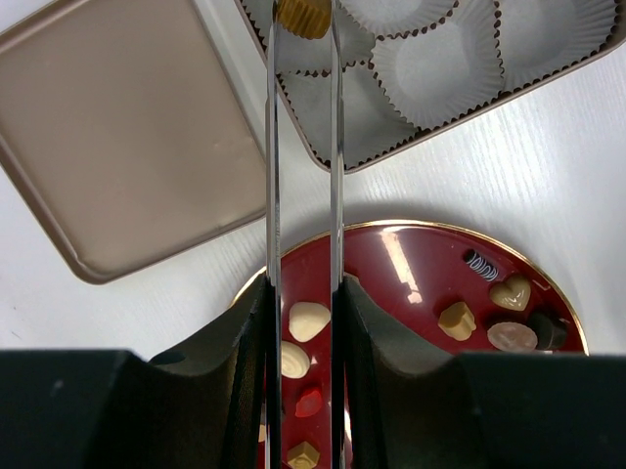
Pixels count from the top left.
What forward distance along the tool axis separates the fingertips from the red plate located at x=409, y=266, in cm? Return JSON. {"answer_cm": 9}
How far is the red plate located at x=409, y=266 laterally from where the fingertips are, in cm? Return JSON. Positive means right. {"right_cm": 8}
